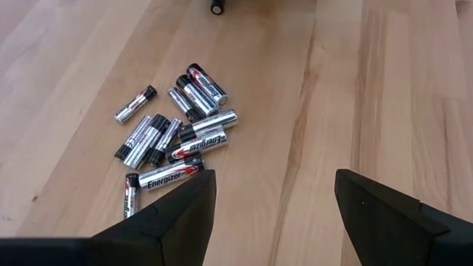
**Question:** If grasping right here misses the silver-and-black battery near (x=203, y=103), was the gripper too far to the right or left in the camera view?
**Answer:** right

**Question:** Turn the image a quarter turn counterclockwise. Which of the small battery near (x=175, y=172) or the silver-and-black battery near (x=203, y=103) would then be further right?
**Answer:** the small battery

